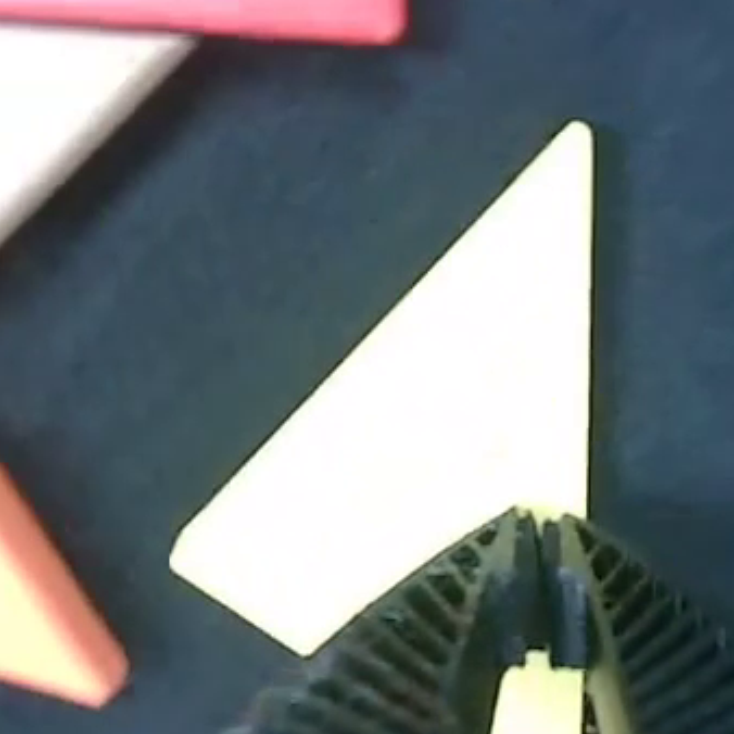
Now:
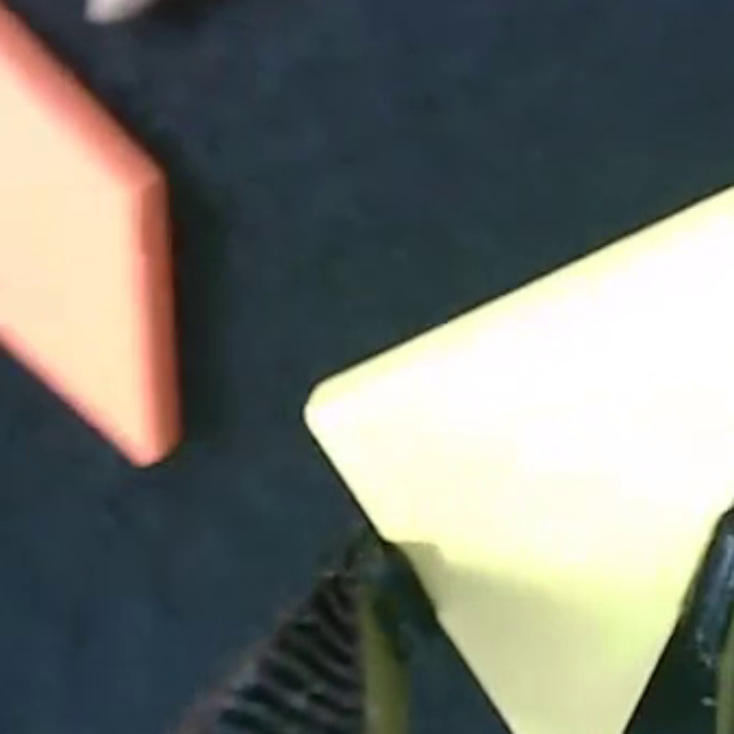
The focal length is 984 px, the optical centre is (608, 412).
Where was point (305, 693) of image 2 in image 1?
on the gripper
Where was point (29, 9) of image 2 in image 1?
out of view
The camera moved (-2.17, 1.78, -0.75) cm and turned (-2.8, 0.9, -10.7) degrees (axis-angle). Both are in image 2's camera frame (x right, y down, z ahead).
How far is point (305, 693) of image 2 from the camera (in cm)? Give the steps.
Match in image 1: it moves with the camera, so can't triangulate
Estimated depth ≈ 9.7 cm
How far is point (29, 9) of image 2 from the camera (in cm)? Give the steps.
Match in image 1: out of view, so can't triangulate
Estimated depth ≈ 10.6 cm
